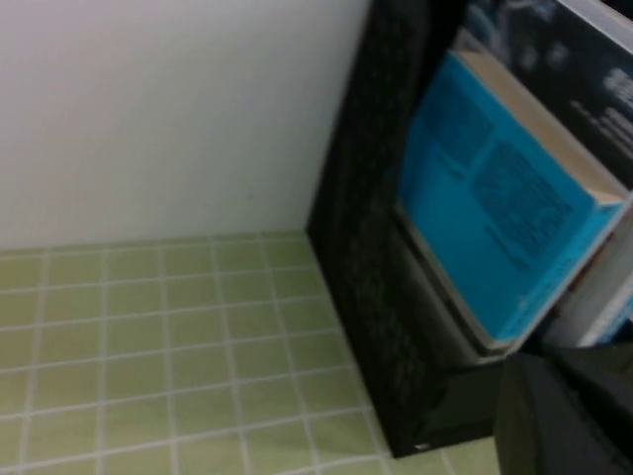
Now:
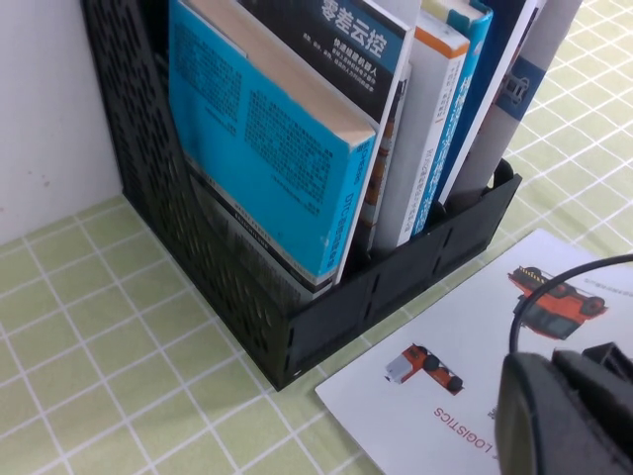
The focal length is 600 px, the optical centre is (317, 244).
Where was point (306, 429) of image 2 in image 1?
out of view
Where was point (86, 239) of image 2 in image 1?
[261, 256]
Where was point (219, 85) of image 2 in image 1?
[461, 133]
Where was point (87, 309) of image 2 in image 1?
[241, 312]
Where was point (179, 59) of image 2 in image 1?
[428, 107]
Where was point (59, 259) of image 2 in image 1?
[233, 263]
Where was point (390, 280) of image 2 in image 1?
hidden
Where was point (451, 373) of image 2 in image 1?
out of view
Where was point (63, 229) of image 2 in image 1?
[245, 240]
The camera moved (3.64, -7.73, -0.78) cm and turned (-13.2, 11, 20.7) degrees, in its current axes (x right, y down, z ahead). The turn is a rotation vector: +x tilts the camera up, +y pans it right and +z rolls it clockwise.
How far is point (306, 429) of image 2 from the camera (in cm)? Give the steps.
In image 1: out of view, so can't triangulate
Depth by eye ≈ 47.0 cm
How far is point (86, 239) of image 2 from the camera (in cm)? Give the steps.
In image 1: (261, 256)
Lens distortion: small
Corrected for the turn = (261, 256) rotated by (13.2, -11, -20.7) degrees = (124, 158)
Disparity in y = 158 − 239 = -81 px
Pixels from centre = 158 − 244 = -86 px
Depth = (focal length × move down − pixels from centre × move ahead) / disparity = (600 × (-7.73) − (-86) × (-0.78)) / (-81) = (-4638 − 67.08) / (-81) = -4705.08 / (-81) = 58.1 cm
